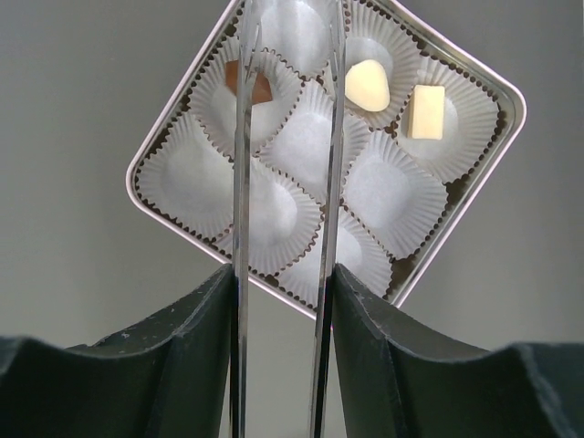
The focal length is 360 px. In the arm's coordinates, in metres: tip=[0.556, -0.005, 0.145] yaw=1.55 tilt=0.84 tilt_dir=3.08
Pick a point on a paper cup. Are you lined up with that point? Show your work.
Paper cup: at (185, 178)
Where the gripper would land if lowered straight down: (278, 244)
Error right in the image: about -0.065 m
Error up in the image: about 0.047 m
Image right, in the arm's axes = (cos(yaw), sin(yaw)) = (cos(1.55), sin(1.55)) = (0.021, 1.000)
Image up, in the arm's axes = (-sin(yaw), cos(yaw)) = (-1.000, 0.021)
Move = error right * image right + error up * image up = -0.065 * (0.021, 1.000) + 0.047 * (-1.000, 0.021) = (-0.048, -0.064) m
New position = tip + move = (0.556, -0.005) + (-0.048, -0.064) = (0.508, -0.069) m
Distance to move = sqrt((-0.048)^2 + (-0.064)^2) = 0.080 m
Lined up (within 0.02 m)? 0.080 >= 0.02, so no
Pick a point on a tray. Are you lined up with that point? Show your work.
Tray: at (434, 46)
Where the gripper would land if lowered straight down: (278, 244)
Error right in the image: about 0.097 m
Error up in the image: about 0.129 m
Image right, in the arm's axes = (cos(yaw), sin(yaw)) = (cos(1.55), sin(1.55)) = (0.021, 1.000)
Image up, in the arm's axes = (-sin(yaw), cos(yaw)) = (-1.000, 0.021)
Move = error right * image right + error up * image up = 0.097 * (0.021, 1.000) + 0.129 * (-1.000, 0.021) = (-0.127, 0.100) m
New position = tip + move = (0.556, -0.005) + (-0.127, 0.100) = (0.429, 0.095) m
Distance to move = sqrt((-0.127)^2 + 0.100^2) = 0.162 m
Lined up (within 0.02 m)? 0.162 >= 0.02, so no
